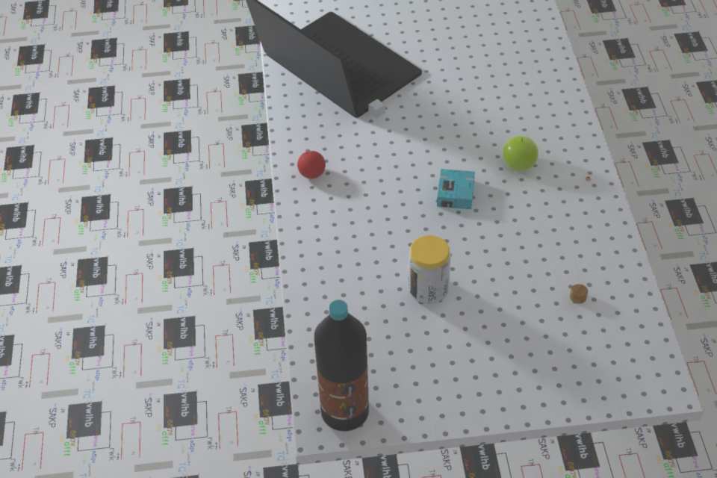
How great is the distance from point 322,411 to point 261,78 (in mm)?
1946

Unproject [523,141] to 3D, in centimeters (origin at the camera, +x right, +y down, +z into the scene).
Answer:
(34.9, -20.6, 241.1)

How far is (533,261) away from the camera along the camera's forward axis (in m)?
2.289

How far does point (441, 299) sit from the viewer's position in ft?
7.295

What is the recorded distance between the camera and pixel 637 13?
3947 mm

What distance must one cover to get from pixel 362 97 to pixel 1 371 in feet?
4.119

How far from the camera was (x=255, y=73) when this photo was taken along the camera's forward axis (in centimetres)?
379.2

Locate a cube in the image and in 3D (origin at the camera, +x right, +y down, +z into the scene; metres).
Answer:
(376, 108), at (0.041, -0.292, 2.552)

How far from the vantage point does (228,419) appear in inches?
115.21

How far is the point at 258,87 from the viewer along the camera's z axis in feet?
12.289

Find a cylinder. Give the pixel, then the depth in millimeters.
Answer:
(579, 293), 2204 millimeters

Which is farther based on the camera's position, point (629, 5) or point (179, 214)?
point (629, 5)

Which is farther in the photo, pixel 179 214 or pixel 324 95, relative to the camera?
pixel 179 214

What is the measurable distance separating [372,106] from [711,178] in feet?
4.452

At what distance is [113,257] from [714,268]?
5.617 feet

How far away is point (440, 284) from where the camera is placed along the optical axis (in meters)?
2.181

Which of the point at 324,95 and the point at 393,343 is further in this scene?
the point at 324,95

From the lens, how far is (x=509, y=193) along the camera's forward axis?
2.410 meters

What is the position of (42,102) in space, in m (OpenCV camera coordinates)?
(-1.031, -0.446, 3.725)
